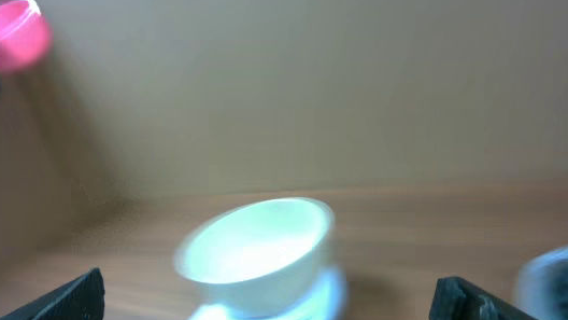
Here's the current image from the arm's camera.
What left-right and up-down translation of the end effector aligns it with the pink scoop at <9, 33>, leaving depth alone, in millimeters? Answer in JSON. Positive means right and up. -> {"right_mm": -225, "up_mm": 50}
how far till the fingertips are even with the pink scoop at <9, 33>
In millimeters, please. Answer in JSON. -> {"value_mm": 236}
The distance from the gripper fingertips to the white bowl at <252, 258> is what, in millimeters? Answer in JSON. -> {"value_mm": 369}
